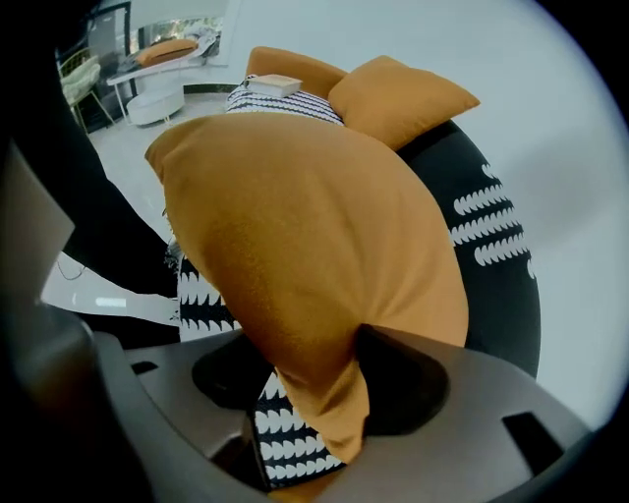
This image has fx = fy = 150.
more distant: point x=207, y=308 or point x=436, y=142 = point x=436, y=142
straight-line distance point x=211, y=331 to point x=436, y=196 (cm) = 58.3
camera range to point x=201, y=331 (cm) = 16.1
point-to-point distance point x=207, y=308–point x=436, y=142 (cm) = 68.8
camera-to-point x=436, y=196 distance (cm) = 34.1
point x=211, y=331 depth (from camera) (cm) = 16.3
